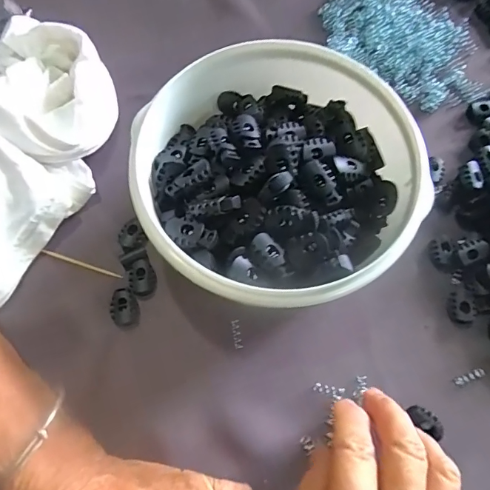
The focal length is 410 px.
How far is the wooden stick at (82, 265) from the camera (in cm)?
28.4
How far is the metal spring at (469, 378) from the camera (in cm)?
26.2
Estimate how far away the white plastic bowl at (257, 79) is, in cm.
26.3
